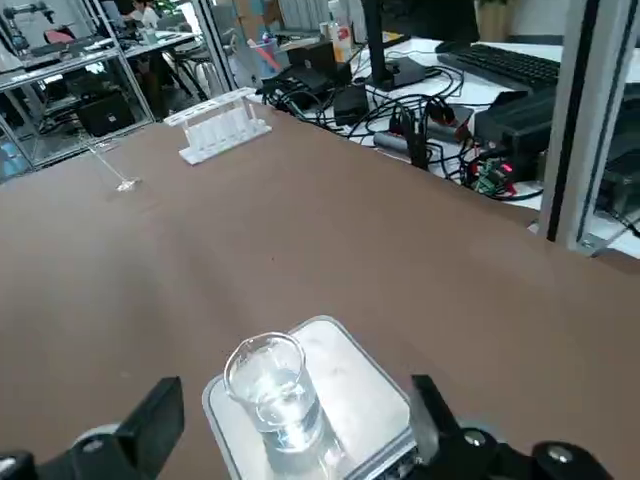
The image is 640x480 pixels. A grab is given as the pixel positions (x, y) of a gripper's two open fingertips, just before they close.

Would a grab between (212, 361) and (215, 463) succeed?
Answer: No

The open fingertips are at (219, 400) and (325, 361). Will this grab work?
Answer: Yes

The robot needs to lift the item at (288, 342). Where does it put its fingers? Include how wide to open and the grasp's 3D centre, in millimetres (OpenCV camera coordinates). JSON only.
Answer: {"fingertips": [[218, 408], [322, 353]], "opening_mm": 88, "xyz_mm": [-38, 107, 297]}

